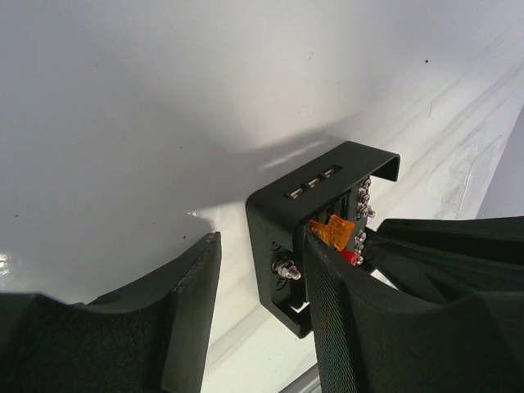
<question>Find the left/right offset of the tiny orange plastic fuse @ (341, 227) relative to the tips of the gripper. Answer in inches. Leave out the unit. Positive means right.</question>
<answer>+1.8</answer>
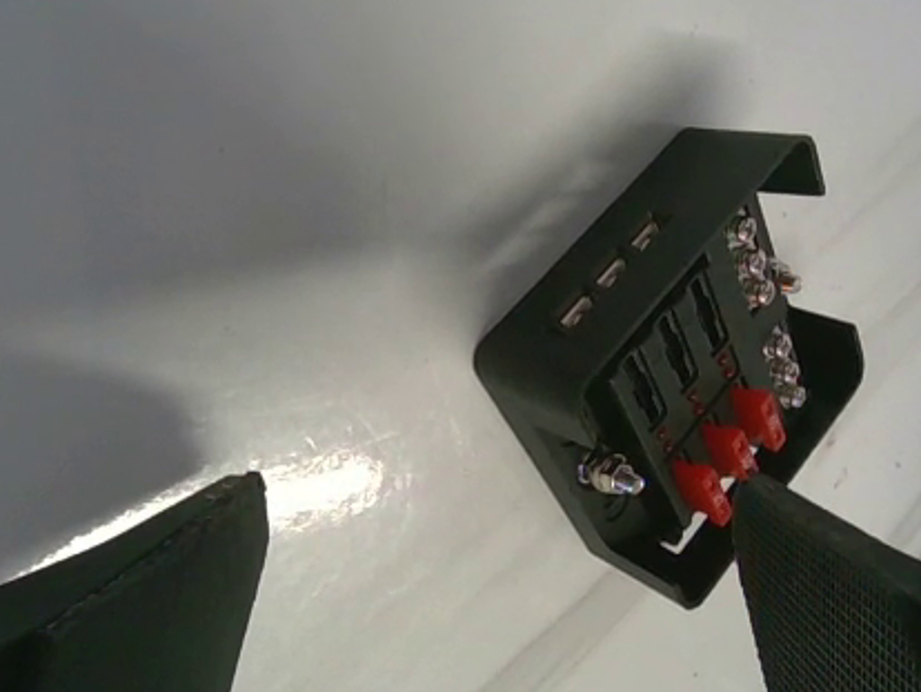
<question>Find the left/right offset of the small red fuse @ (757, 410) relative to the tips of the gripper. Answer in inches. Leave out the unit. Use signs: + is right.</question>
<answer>+2.7</answer>
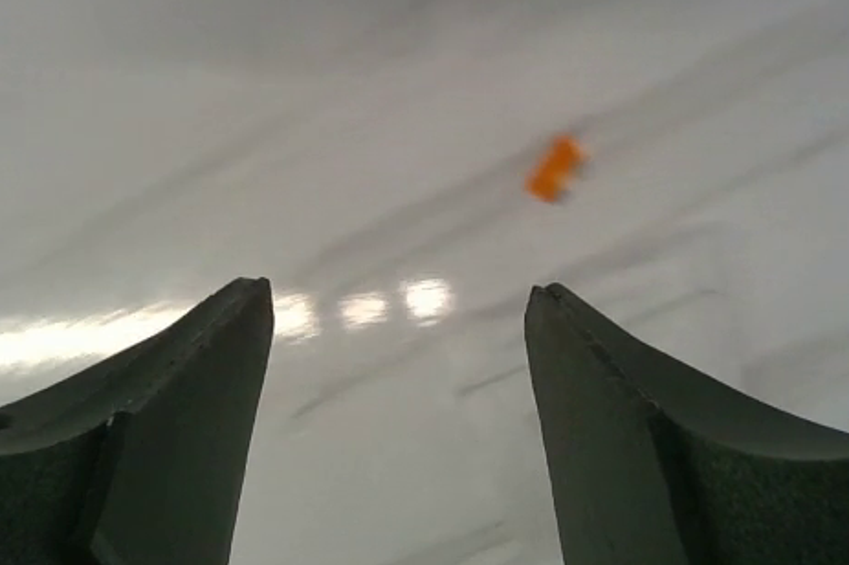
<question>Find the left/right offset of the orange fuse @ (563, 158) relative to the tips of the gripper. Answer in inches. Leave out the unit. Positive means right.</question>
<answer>+2.0</answer>
